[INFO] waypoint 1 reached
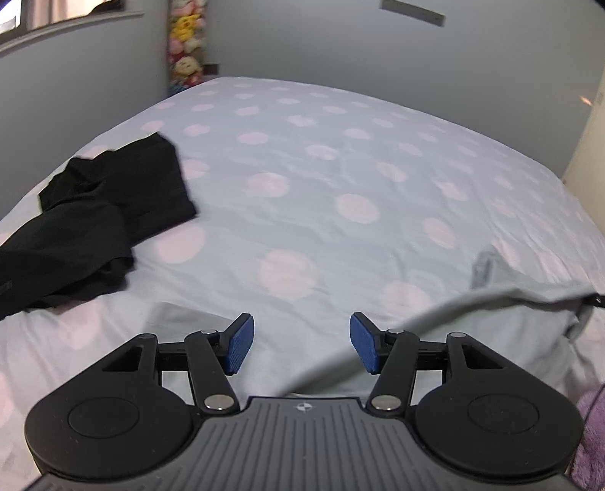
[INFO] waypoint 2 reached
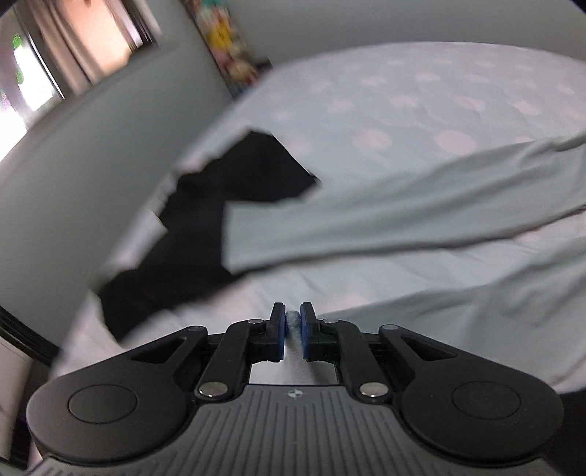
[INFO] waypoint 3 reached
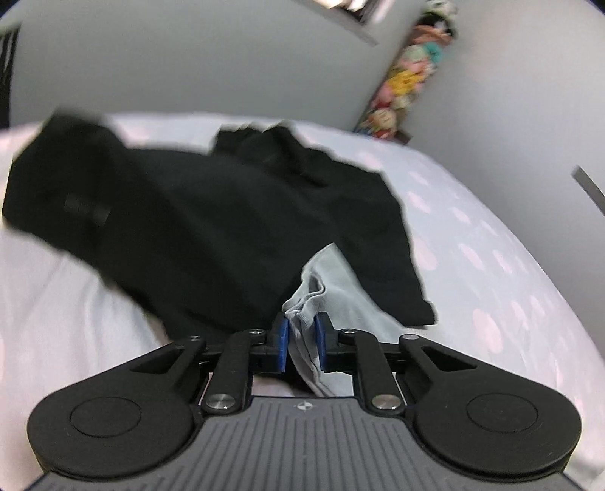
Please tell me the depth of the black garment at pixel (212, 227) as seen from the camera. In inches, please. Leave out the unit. 7.5
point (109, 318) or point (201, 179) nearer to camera point (109, 318)
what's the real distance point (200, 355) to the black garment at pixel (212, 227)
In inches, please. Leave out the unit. 4.7
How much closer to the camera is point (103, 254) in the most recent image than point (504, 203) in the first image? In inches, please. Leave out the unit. 16.3
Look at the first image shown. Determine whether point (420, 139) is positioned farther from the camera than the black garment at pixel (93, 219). yes
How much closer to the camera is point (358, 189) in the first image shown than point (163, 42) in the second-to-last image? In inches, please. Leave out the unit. 32.6
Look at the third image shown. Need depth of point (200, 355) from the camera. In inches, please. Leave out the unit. 3.5
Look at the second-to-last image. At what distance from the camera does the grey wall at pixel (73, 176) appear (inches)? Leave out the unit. 38.5
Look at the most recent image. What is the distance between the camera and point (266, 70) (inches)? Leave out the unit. 46.0
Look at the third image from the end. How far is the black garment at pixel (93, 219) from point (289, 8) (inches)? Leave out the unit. 75.0
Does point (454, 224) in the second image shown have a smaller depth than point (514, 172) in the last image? yes
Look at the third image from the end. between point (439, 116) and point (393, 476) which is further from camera point (439, 116)
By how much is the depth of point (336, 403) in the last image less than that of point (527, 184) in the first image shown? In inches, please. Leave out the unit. 25.6
